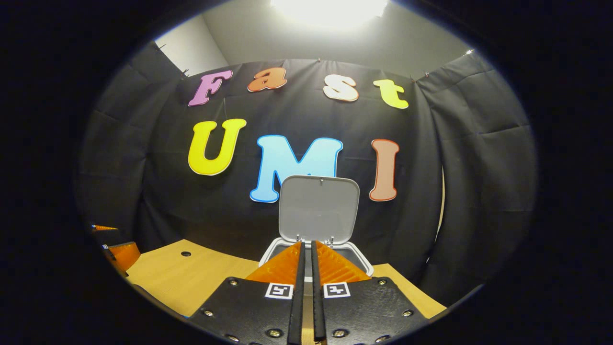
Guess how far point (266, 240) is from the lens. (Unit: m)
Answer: 0.576m.
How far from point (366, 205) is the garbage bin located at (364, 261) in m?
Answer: 0.375m.
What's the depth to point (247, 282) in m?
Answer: 0.062m.
